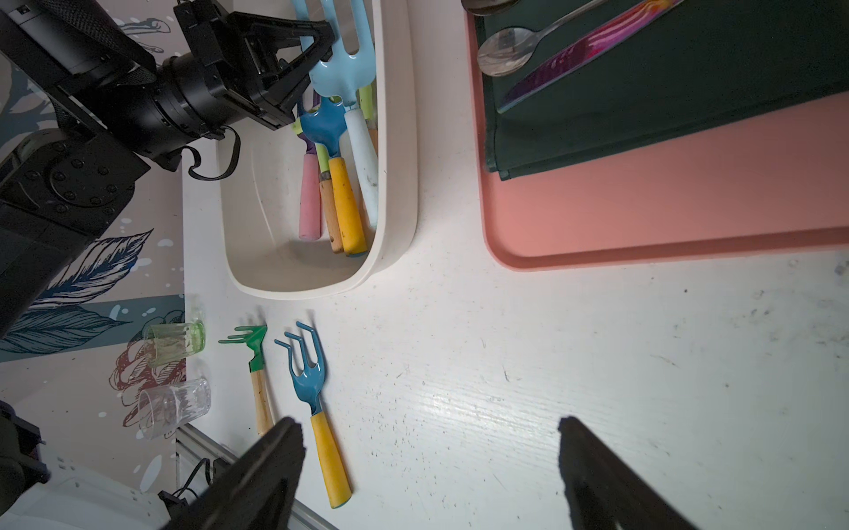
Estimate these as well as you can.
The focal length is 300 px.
The off-center distance of the knife at (588, 47) from the gripper centerline is 0.117 m to the right.
The approach depth from the fingertips to the knife at (588, 47) is about 0.197 m.
The horizontal and vertical correction to target the spoon at (505, 53) is 0.061 m to the right and 0.121 m up.
In the wrist camera image, pointing straight at the knife at (588, 47) requires the gripper to move up.
